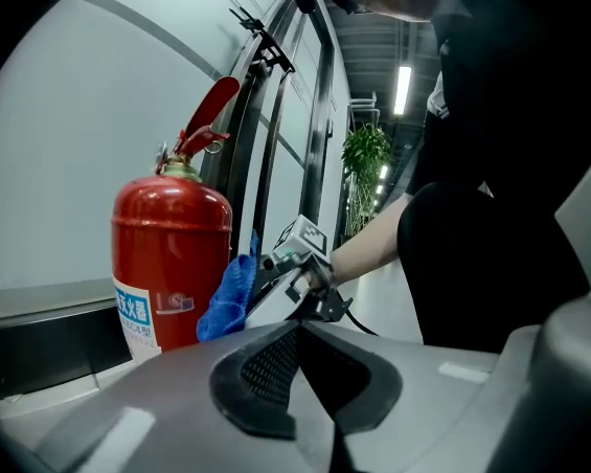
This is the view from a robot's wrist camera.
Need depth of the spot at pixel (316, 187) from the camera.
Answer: 1.26 m
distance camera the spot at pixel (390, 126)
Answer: 3.24 m
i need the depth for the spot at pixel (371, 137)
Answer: 1.60 m
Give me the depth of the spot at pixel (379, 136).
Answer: 1.60 m
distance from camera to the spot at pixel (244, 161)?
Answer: 0.56 m
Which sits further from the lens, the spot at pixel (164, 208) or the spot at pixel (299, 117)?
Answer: the spot at pixel (299, 117)
